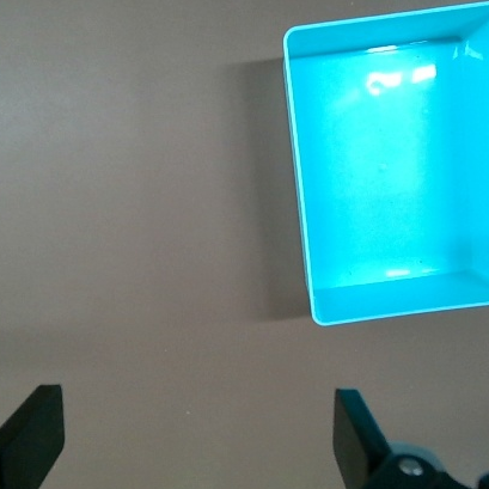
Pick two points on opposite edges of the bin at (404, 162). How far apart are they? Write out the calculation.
Real span ≈ 32.2 cm
Opposite edges: (398, 13), (430, 311)
Span in the image = √((430 - 398)² + (311 - 13)²) = 300 px
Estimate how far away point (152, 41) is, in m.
0.564
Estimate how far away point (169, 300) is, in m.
0.617
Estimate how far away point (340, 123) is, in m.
0.580
